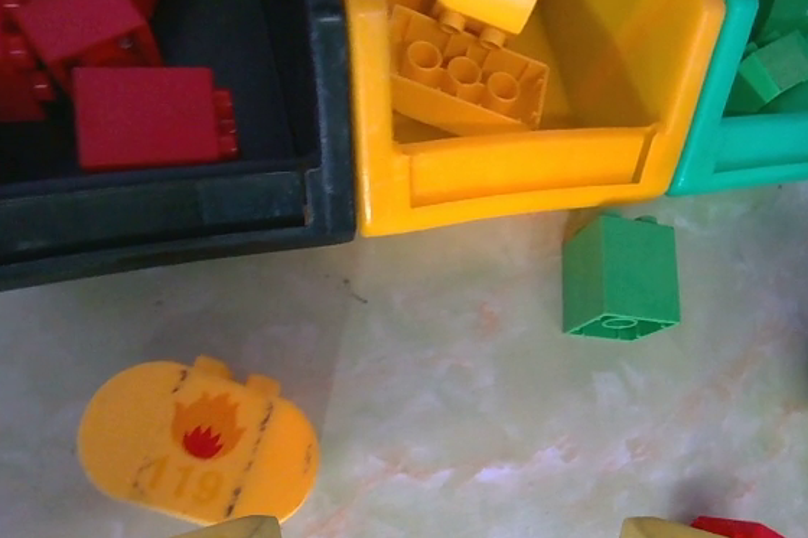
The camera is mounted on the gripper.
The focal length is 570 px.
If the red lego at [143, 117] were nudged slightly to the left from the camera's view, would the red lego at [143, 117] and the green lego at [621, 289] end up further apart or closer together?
further apart
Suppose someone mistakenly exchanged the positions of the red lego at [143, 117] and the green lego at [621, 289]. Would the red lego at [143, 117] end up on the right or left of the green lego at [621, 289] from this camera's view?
right
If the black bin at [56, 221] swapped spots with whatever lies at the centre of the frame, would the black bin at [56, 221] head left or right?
right
